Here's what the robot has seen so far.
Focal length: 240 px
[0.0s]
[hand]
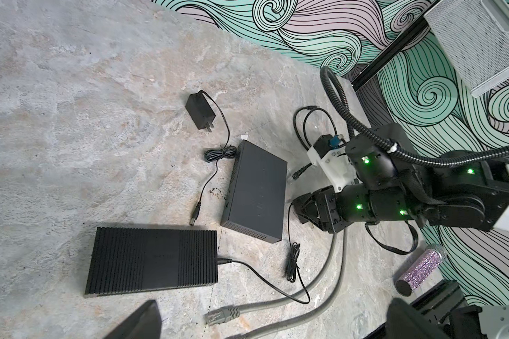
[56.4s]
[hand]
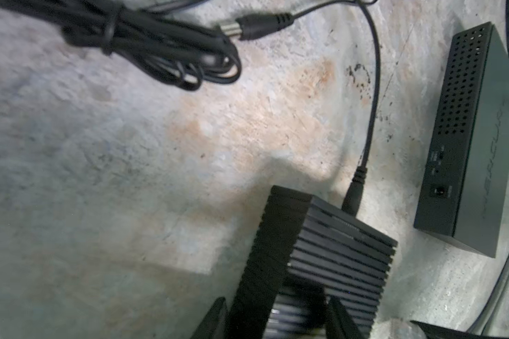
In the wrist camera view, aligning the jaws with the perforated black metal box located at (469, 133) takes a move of 5.7 inches to the right and 1.4 inches up.
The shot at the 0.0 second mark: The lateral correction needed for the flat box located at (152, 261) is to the left.
